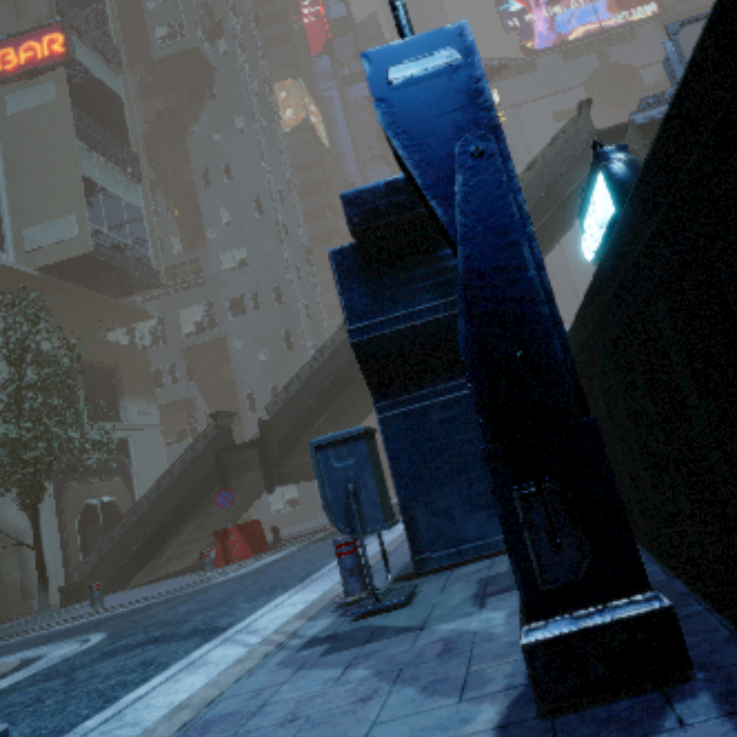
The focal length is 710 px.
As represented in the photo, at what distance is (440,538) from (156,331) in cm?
4131

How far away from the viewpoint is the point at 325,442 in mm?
6422

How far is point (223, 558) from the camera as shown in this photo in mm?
19383

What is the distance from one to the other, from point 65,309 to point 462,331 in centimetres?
3054

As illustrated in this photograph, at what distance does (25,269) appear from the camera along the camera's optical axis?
27.8 m

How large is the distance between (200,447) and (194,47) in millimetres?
32225

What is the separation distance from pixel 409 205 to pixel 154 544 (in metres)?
17.8

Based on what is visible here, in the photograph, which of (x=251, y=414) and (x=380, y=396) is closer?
(x=380, y=396)

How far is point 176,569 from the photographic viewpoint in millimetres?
25272

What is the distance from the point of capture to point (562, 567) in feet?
9.58

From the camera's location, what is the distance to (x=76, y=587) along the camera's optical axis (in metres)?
22.5

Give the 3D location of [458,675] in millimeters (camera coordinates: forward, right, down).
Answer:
(3804, 477, 1523)

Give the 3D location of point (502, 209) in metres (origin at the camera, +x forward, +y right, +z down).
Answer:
(3.12, 0.62, -0.74)

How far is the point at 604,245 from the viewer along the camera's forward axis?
13.8ft

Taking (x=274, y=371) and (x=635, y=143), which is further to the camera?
(x=274, y=371)

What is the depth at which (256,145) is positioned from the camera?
151ft

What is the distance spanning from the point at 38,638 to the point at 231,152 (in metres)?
37.4

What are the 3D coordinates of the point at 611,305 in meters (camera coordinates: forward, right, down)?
(3.74, 1.33, -0.36)

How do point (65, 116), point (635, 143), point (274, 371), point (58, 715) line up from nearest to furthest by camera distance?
point (58, 715) < point (635, 143) < point (65, 116) < point (274, 371)

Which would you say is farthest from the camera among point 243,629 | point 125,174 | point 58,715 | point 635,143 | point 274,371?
point 274,371

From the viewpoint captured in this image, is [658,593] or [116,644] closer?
[658,593]

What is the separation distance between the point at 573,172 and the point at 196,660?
1816 centimetres

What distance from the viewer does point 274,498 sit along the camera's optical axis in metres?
43.5
